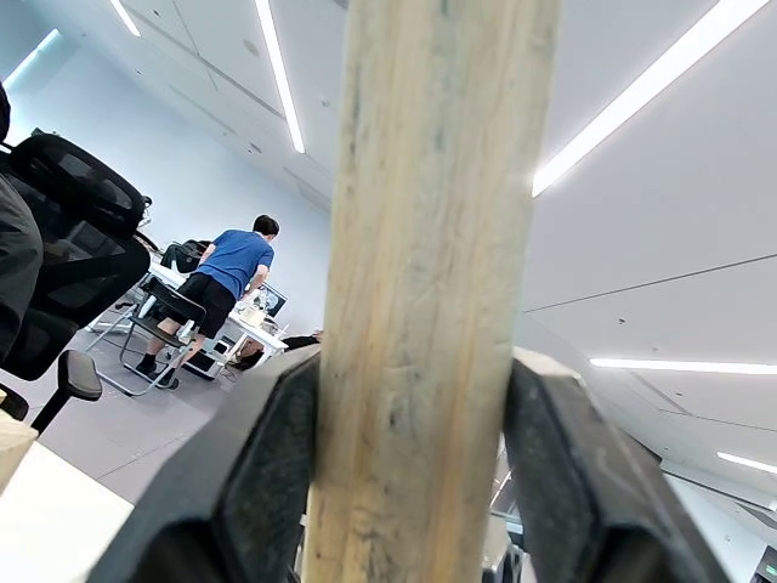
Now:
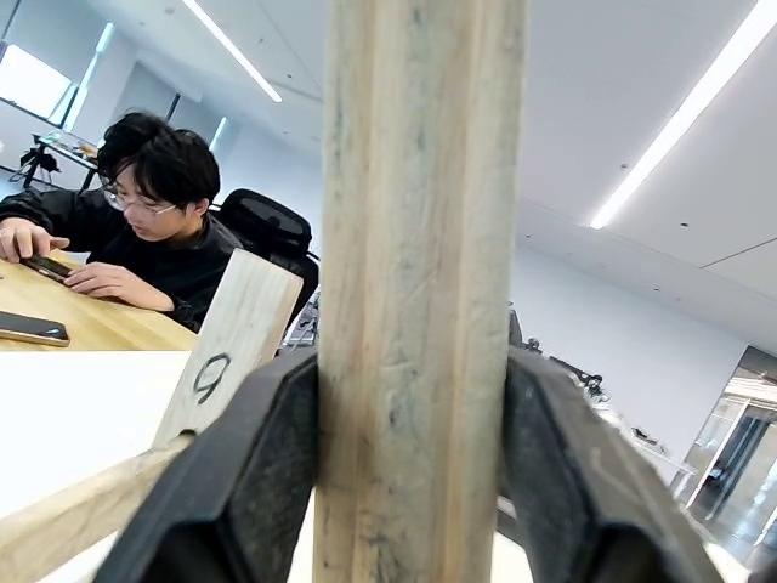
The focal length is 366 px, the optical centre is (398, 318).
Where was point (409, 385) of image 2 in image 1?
moved
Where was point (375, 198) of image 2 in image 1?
moved
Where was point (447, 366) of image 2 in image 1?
moved
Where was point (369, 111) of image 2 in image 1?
moved
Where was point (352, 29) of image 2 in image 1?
moved
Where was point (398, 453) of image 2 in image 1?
moved
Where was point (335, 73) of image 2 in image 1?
moved
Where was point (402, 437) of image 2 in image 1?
moved
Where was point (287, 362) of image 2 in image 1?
on the gripper
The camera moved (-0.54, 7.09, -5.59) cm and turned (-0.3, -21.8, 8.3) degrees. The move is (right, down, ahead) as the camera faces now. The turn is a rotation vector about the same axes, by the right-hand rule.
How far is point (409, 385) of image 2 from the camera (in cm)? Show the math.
Same point in image 1: it moved, so can't triangulate
Depth ≈ 7.5 cm
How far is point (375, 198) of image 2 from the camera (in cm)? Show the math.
Same point in image 1: it moved, so can't triangulate
Depth ≈ 7.5 cm
